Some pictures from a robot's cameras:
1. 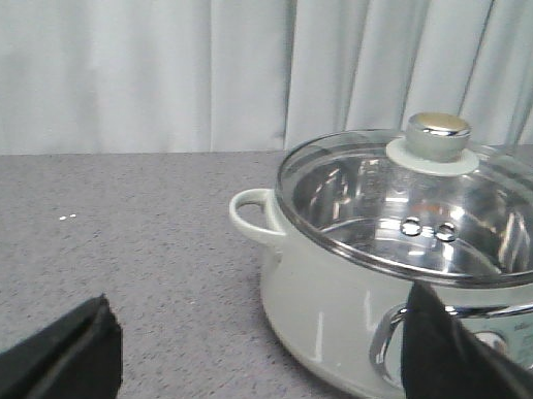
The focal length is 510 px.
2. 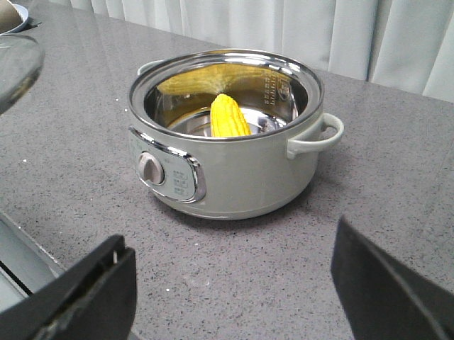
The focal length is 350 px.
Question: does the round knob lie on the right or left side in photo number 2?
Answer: left

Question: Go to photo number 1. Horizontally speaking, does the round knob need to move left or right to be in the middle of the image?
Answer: left

